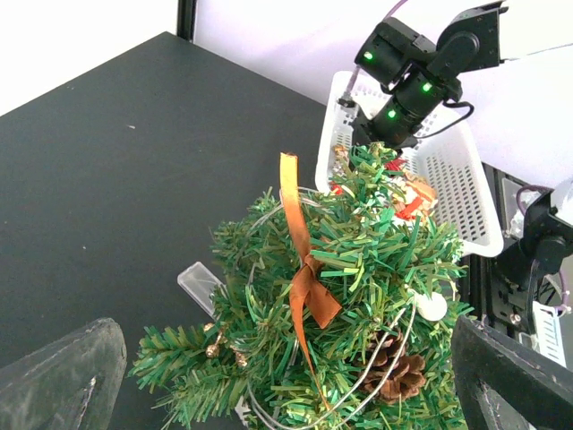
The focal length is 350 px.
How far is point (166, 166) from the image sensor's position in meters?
0.52

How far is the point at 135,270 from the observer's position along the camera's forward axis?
407 mm

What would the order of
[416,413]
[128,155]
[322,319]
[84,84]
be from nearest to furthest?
[322,319]
[416,413]
[128,155]
[84,84]

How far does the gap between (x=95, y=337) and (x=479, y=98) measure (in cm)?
79.8

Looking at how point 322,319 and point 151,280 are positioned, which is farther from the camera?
point 151,280

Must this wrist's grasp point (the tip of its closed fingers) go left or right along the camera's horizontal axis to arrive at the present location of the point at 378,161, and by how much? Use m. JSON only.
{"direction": "right", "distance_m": 0.039}

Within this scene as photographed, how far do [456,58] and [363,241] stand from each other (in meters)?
0.35

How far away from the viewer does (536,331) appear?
0.51 m

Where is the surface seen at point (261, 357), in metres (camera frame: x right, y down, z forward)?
(-0.013, 0.071, 0.178)

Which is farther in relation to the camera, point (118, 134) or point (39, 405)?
point (118, 134)

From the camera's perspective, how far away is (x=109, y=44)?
62.3 centimetres

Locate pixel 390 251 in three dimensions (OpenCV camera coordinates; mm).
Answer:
(46, 15, 156)

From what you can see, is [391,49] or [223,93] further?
[223,93]

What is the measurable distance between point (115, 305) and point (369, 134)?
394 mm

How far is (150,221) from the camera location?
45.2 centimetres

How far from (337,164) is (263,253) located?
0.42 meters

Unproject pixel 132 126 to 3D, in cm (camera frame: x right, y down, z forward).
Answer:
(-24.2, -14.2, 54.6)

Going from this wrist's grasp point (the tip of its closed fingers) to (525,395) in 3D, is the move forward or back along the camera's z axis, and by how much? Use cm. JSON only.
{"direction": "back", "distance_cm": 2.9}

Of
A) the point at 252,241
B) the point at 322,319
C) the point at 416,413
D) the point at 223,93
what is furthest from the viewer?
the point at 223,93

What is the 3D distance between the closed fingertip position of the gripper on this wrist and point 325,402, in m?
0.07

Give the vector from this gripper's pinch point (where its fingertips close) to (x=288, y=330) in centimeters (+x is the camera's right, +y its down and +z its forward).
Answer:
(0.0, 2.5, 8.5)

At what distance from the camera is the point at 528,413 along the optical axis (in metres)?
0.07

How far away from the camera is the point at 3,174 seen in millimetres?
434

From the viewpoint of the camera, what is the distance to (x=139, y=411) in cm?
32.3

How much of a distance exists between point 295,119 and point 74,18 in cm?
39.1

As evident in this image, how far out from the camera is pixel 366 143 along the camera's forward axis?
510mm

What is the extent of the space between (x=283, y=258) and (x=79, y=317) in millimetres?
268
